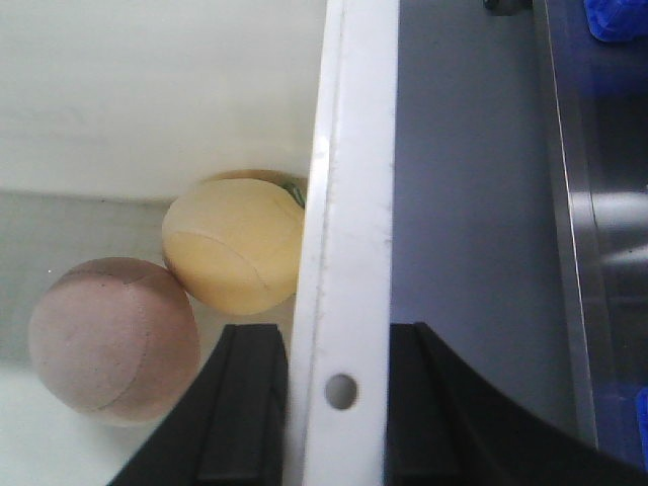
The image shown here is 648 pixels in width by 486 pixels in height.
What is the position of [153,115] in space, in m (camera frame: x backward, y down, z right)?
(-0.260, -0.057, -0.088)

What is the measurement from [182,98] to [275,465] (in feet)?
0.656

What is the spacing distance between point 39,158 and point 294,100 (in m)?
0.179

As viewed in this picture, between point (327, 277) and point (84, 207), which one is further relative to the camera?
point (84, 207)

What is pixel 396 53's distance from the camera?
12.2 cm

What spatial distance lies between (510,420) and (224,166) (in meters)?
0.245

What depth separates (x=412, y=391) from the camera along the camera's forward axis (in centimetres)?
9.0

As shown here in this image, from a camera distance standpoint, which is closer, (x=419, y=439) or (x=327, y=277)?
(x=419, y=439)

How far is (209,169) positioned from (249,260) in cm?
7.2

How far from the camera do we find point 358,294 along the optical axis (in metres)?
0.101

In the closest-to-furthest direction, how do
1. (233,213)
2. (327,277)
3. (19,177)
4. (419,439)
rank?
(419,439) → (327,277) → (233,213) → (19,177)

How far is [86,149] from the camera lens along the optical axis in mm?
300

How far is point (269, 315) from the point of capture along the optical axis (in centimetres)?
30.9

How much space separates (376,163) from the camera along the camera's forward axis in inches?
4.45

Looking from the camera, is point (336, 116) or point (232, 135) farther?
point (232, 135)

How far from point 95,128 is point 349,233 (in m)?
0.222

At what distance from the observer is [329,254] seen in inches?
4.16

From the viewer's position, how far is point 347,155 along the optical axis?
0.113 metres

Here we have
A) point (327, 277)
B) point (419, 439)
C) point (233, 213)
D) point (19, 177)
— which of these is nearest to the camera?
point (419, 439)

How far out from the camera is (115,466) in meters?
0.295

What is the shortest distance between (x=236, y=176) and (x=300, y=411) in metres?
0.224

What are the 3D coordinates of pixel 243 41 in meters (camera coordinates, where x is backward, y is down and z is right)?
(-0.207, -0.076, -0.033)

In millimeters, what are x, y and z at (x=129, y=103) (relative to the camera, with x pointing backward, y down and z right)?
(-254, -62, -98)
